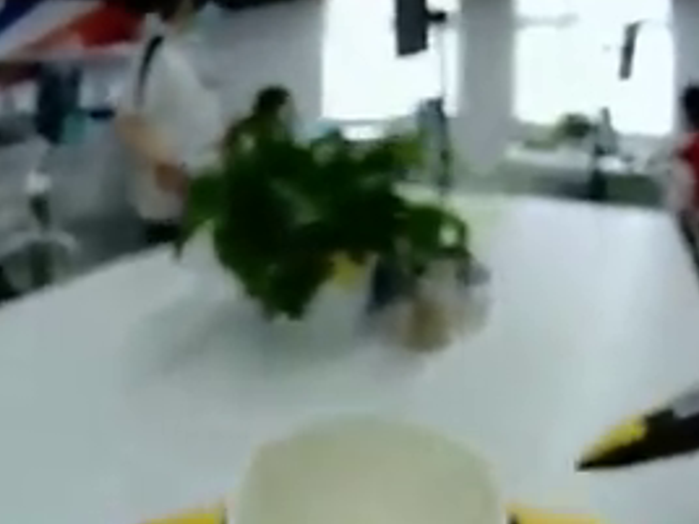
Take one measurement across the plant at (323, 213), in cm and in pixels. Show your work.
Physical size ≈ 19.1 cm
Edge pixels: (323, 136), (323, 282)
Apparent size = 282 - 136 = 146 px
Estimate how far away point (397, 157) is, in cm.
70.5
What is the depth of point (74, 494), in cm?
44.5
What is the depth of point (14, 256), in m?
2.447
